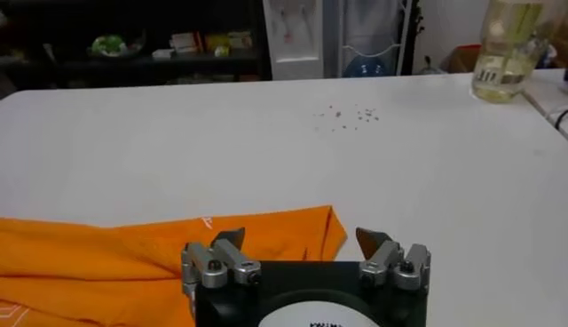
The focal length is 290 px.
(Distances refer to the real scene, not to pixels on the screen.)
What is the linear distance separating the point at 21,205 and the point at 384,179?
0.546m

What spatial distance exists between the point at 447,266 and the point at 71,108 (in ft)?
2.654

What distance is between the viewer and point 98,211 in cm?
41.4

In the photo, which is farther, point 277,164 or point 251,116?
point 251,116

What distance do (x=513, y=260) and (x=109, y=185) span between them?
545mm

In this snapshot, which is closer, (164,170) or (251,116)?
(164,170)

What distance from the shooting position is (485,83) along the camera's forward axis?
516 mm

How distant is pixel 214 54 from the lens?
5.965ft

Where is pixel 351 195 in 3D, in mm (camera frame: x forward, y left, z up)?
(392, -87, -42)

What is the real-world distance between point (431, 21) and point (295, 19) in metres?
0.899

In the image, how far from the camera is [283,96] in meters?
0.622

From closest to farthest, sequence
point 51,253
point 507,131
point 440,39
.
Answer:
point 51,253, point 507,131, point 440,39

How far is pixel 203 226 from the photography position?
37.3 centimetres

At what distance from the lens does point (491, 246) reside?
31.8 cm

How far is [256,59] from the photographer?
1756 mm

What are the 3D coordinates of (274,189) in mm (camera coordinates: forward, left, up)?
(414, 18, -35)

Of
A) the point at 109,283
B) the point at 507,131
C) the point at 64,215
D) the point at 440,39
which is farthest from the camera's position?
the point at 440,39

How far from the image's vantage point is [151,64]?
183.5cm

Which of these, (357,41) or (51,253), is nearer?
(51,253)

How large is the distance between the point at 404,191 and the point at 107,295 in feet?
1.233

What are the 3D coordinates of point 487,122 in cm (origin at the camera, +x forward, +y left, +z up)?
(48.6, -33.7, 7.2)

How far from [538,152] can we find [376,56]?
1.410 metres

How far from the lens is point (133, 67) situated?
1850 mm
